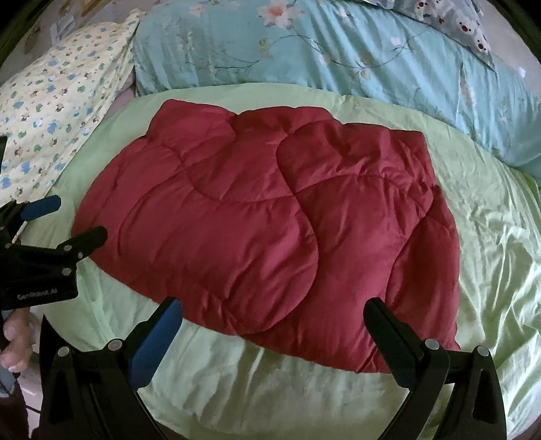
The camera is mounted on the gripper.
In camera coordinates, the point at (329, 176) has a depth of 19.7 cm.
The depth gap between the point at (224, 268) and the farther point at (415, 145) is 7.1 cm.
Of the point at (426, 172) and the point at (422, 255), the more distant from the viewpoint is the point at (426, 172).
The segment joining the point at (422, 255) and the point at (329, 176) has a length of 11.3 cm.
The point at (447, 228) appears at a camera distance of 15.7 cm.
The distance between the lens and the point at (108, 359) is 5.3 cm.
